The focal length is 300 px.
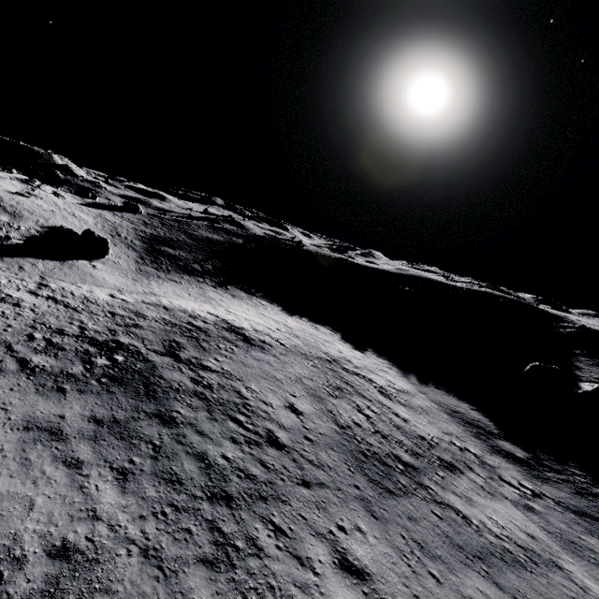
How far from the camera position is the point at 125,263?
1361 inches

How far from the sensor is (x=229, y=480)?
38.4ft

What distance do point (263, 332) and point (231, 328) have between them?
115 inches

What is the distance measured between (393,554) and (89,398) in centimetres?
1401

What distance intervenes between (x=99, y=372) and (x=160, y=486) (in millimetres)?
7528

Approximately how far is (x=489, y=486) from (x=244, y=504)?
14066 millimetres

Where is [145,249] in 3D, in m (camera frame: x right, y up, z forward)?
(-21.06, 6.85, 40.97)

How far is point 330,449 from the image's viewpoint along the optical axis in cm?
1501

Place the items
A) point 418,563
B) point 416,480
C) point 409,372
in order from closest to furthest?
point 418,563
point 416,480
point 409,372

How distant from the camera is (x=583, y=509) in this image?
1647cm

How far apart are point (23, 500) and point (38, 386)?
583 cm

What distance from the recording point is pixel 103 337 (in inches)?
724

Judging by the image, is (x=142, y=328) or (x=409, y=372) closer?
(x=142, y=328)

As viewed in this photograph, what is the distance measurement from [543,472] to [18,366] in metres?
30.1

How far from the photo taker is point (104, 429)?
480 inches

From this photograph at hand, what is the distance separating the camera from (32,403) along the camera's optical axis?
40.3 ft

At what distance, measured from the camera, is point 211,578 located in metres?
8.57

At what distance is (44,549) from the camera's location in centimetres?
804

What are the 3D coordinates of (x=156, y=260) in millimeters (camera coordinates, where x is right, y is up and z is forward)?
(-18646, 5074, 39125)

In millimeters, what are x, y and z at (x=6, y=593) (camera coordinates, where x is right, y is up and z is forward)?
(-6900, -6922, 7043)

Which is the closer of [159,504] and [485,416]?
[159,504]

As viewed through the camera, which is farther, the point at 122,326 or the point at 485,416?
the point at 485,416

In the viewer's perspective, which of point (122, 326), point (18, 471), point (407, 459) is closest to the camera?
point (18, 471)
